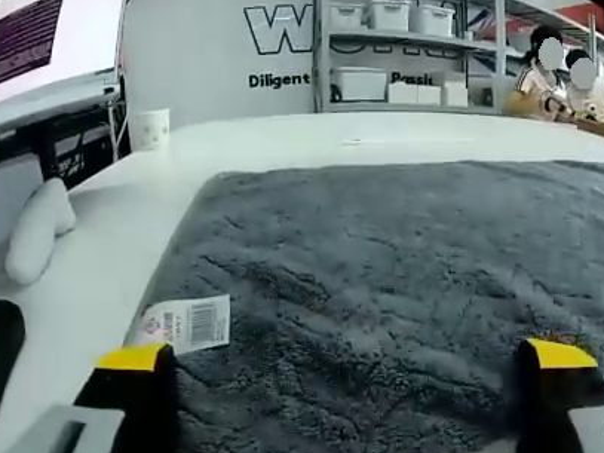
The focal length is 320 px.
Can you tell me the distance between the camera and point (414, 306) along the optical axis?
0.138 metres

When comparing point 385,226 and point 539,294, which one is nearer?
point 539,294

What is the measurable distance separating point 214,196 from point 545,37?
1.922 meters

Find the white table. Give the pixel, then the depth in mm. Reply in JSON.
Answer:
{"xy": [83, 285], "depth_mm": 169}

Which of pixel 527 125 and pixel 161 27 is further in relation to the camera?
pixel 161 27

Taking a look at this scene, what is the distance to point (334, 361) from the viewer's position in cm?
11.3

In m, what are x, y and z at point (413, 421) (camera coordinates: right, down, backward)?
(0.034, 0.065, -0.085)

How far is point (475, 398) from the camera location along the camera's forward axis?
0.283 ft

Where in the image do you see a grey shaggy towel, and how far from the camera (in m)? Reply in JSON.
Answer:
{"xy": [428, 285], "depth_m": 0.151}

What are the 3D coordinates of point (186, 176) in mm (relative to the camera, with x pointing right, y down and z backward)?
(-154, -64, -391)

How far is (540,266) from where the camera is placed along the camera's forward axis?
14.9 cm

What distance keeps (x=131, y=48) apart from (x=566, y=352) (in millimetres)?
3119

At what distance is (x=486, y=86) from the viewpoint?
97.28 inches

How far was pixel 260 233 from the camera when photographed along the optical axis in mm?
218

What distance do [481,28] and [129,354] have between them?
360.3 centimetres

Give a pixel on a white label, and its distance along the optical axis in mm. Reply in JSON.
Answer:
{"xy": [183, 324], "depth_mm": 133}

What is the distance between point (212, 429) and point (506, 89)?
6.590ft

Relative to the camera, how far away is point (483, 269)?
0.511 ft

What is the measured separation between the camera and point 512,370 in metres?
0.092

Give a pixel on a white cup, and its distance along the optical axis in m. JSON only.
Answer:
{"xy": [150, 126], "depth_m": 0.605}

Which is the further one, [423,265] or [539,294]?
[423,265]
